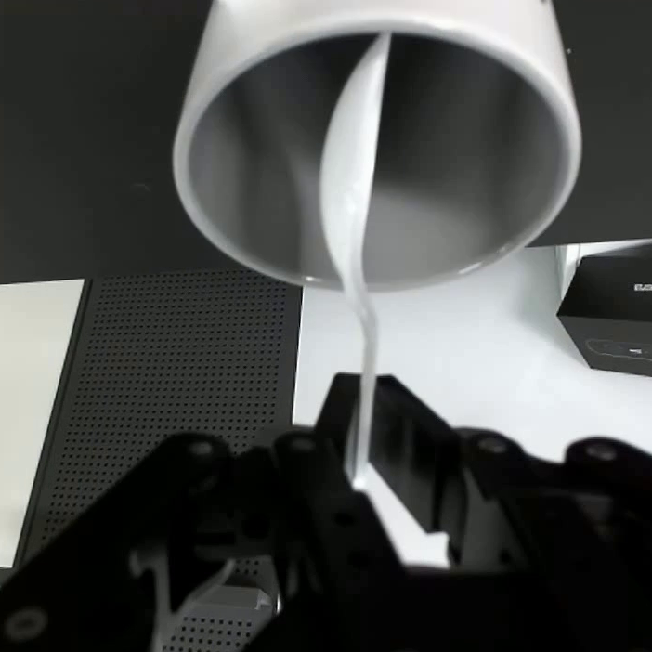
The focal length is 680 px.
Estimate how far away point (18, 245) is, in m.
0.412
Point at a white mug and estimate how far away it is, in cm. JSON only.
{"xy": [478, 137], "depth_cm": 17.2}
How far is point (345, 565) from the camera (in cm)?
8.8
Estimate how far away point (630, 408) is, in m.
0.713
